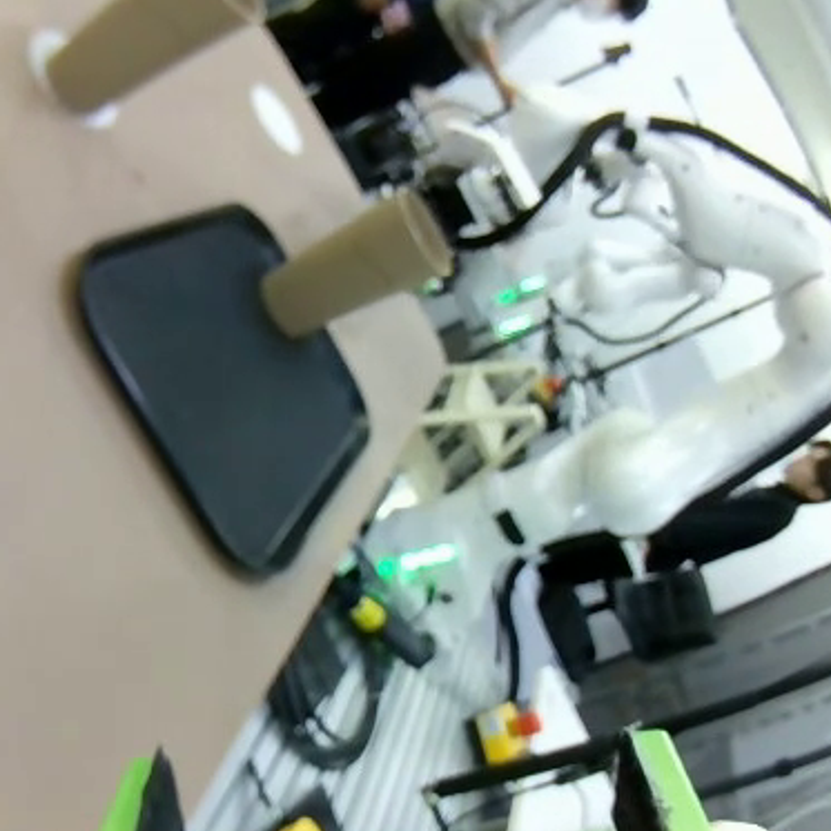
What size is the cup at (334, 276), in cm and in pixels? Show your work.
Real size ≈ 17.3 cm
Opposite edges: (267, 311), (436, 226)
Apparent size = √((436 − 267)² + (311 − 226)²) = 189 px
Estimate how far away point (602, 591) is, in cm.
331.6
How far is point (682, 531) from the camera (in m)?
2.88
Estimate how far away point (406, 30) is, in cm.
221.0
